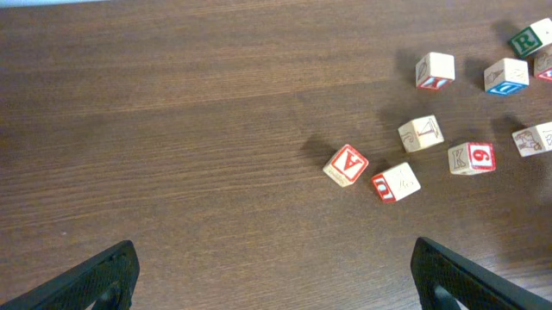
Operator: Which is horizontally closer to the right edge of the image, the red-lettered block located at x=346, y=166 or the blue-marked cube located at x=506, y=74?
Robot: The blue-marked cube.
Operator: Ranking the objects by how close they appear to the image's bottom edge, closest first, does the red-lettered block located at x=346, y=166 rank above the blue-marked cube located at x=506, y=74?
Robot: Yes.
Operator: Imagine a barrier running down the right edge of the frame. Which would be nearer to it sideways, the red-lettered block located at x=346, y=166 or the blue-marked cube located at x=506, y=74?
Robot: The blue-marked cube.
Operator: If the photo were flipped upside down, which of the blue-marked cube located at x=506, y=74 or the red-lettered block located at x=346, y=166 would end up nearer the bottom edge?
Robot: The blue-marked cube.
